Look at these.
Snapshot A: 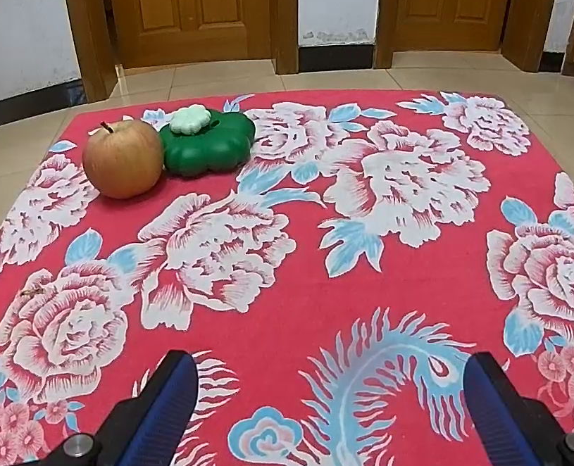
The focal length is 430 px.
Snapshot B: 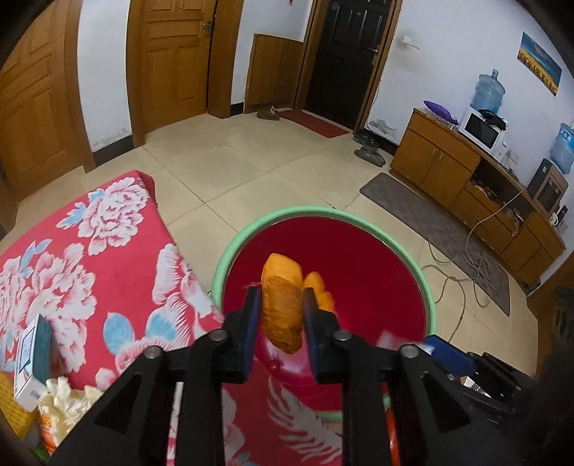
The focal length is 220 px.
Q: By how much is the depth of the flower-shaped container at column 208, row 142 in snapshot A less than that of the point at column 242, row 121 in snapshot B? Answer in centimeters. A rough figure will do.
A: 148 cm
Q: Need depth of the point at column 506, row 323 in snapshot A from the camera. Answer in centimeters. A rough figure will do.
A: Approximately 25 cm
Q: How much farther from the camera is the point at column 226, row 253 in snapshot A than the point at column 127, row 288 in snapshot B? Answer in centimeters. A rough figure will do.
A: 15 cm
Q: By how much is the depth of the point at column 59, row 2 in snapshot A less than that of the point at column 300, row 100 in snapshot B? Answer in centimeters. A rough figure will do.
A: 88 cm
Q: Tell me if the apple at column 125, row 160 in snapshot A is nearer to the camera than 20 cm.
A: Nope
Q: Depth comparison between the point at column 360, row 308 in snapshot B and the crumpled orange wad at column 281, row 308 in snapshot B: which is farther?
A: The point at column 360, row 308 in snapshot B
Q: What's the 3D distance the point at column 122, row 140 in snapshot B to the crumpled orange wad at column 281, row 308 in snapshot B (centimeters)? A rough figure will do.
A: Approximately 181 cm
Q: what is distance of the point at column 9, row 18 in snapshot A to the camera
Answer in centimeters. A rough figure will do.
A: Approximately 144 cm
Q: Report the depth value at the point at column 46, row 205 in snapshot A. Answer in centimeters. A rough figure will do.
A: Approximately 37 cm
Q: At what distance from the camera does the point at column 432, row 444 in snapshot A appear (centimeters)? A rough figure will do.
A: Approximately 20 cm
